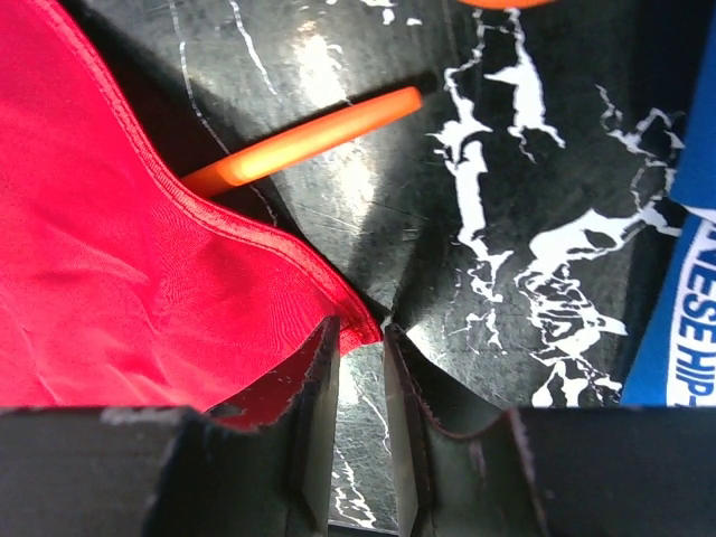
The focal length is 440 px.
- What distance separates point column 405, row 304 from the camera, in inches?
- From where the picture was taken, point column 405, row 304 is about 5.6in away.
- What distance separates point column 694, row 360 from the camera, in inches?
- From where the picture was taken, point column 694, row 360 is about 4.0in away.
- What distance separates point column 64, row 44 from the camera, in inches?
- From where the picture was taken, point column 64, row 44 is about 4.3in away.
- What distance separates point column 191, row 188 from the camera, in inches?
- From where the picture was taken, point column 191, row 188 is about 4.8in away.
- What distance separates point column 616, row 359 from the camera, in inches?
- From where the picture was taken, point column 616, row 359 is about 5.2in away.
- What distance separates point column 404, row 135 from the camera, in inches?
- From where the picture was taken, point column 404, row 135 is about 4.1in away.
